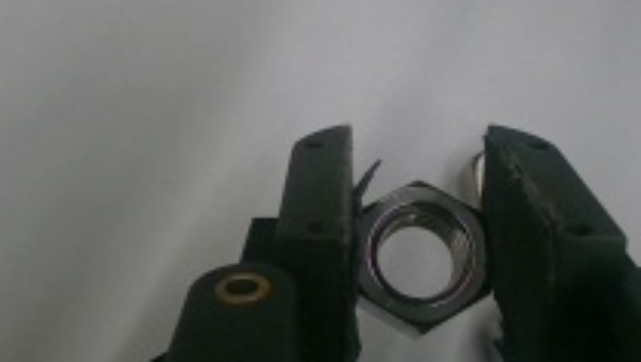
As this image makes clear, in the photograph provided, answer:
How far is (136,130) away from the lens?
0.15 meters

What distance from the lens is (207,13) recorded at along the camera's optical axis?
160mm

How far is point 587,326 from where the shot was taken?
0.234ft

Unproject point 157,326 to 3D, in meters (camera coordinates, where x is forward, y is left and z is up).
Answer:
(0.134, 0.032, -0.028)

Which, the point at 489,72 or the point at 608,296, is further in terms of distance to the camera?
the point at 489,72

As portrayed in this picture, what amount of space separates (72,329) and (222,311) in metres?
0.08

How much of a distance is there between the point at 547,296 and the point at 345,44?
0.10m

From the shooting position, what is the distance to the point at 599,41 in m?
0.17

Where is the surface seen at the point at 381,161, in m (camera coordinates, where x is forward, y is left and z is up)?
(0.149, -0.014, 0.005)

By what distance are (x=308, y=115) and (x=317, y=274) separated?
0.08m

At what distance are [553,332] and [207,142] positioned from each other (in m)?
0.10

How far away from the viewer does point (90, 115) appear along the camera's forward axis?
0.15m

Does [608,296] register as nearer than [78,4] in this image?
Yes

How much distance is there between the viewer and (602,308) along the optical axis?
0.07 m

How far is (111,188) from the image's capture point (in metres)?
0.14

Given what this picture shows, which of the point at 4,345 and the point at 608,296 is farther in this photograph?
the point at 4,345

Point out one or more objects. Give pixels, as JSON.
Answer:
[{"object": "nut", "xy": [418, 259]}]

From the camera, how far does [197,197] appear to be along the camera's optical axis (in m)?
0.14
